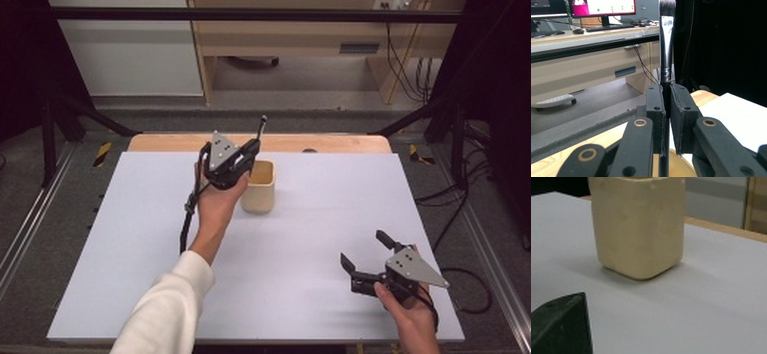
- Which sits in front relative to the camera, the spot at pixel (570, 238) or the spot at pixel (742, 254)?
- The spot at pixel (742, 254)
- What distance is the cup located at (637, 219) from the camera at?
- 309mm
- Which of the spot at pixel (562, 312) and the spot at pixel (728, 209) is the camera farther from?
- The spot at pixel (728, 209)
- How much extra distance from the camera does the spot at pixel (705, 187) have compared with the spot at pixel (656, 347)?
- 1432mm
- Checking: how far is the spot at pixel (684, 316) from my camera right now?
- 281mm
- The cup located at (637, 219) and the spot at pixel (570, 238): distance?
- 193mm
